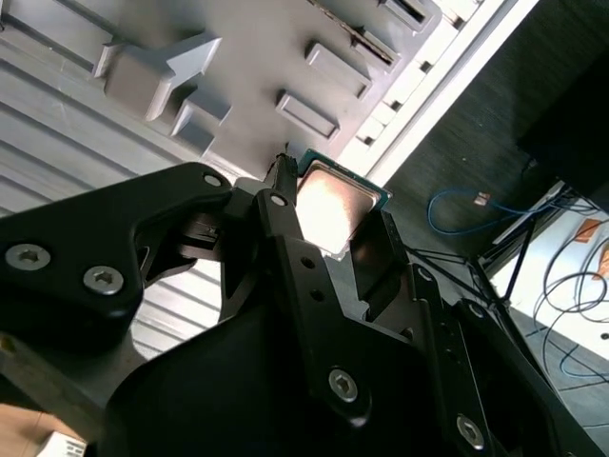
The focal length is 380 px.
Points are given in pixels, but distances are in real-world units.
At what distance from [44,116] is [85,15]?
0.11 m

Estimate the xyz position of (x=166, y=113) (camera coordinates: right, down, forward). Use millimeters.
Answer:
(-126, -102, 344)

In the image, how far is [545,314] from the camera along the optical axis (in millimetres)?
1445

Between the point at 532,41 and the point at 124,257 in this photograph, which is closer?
the point at 124,257

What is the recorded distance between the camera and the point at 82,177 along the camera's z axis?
1.269ft

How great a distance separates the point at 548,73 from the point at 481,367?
1.31m

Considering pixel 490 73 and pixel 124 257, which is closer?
pixel 124 257

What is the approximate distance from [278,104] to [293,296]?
0.27m

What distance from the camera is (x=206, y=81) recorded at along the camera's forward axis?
1.072 feet

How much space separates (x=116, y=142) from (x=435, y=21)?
306mm

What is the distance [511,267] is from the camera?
4.308 feet

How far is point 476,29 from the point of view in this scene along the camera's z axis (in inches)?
12.09

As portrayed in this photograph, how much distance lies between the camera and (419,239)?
4.749 feet

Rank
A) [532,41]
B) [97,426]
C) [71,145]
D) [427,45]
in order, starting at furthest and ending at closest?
[532,41] → [71,145] → [427,45] → [97,426]

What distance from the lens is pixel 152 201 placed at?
0.09 meters

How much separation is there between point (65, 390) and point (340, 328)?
0.05m

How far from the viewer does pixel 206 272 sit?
450 mm

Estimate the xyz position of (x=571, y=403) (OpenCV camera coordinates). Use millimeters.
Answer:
(1408, 933, 1957)

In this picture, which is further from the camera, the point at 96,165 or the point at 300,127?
the point at 96,165

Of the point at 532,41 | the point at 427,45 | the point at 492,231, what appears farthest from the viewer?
the point at 492,231

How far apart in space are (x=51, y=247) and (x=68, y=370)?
2.2cm

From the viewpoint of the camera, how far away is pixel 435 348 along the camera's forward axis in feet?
0.28

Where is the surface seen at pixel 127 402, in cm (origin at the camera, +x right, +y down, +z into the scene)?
(-2.6, 2.6, 5.5)
